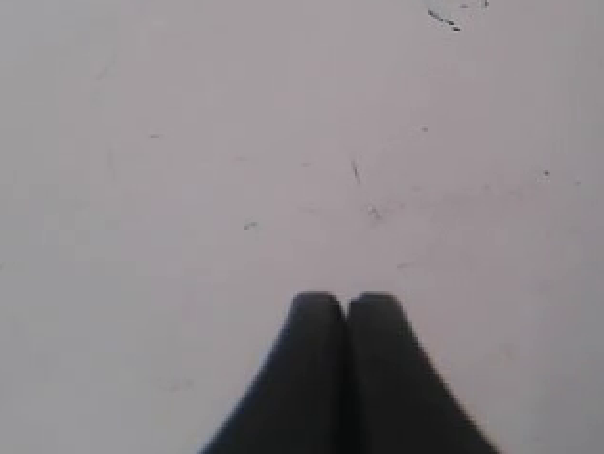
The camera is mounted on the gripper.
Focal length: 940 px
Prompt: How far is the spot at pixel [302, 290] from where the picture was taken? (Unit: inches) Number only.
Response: 9.9

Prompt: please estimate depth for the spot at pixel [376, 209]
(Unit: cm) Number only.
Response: 26.4

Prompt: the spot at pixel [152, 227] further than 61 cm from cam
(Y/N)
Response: N.

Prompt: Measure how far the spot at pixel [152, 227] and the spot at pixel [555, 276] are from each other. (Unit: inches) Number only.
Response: 4.3

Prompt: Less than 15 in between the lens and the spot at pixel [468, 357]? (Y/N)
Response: Y.

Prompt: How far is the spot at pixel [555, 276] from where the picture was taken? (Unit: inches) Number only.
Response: 9.8

